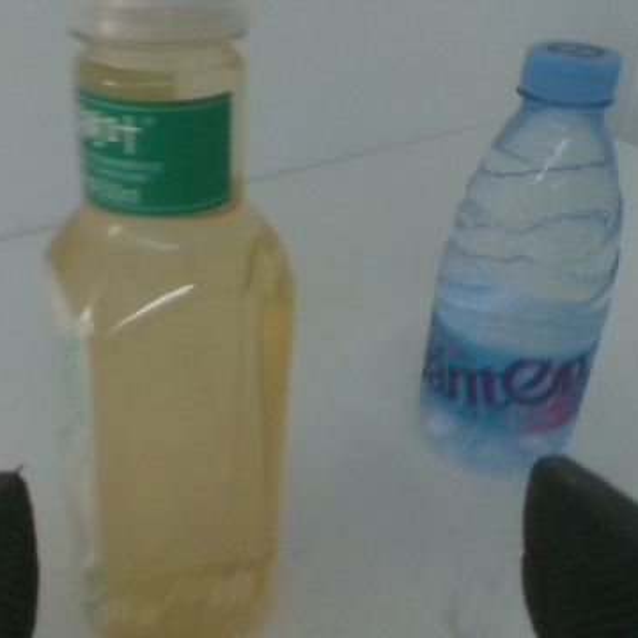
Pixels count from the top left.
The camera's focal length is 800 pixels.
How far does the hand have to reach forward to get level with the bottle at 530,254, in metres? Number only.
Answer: 0.172
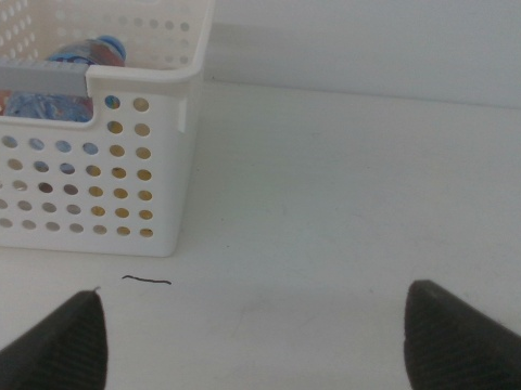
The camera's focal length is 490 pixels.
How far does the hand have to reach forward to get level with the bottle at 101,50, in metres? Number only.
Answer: 0.323
